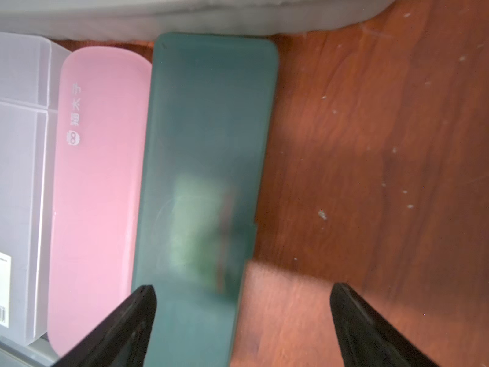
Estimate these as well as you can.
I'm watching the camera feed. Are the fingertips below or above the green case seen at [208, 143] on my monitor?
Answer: Below.
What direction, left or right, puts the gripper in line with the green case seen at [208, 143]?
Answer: Left.
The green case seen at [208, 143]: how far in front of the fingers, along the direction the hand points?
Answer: 4.6 centimetres.
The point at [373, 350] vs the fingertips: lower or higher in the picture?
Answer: Lower.
